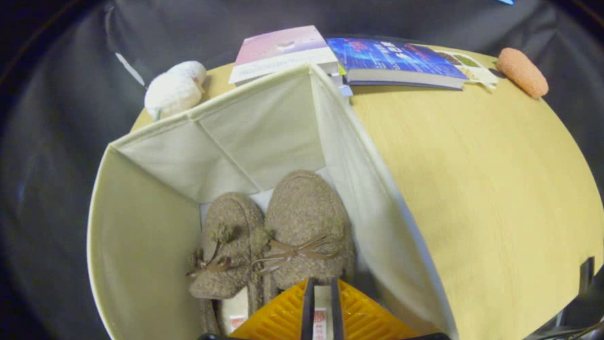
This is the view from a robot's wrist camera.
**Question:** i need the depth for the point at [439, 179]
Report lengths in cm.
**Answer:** 26.4cm.

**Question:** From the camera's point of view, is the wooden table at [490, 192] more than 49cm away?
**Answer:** No.

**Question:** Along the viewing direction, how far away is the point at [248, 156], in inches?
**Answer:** 8.0in.

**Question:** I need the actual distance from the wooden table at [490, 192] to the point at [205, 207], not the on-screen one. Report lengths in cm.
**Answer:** 38.9cm.

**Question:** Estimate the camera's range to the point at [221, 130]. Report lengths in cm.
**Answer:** 16.5cm.

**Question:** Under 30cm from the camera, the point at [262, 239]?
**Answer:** Yes.

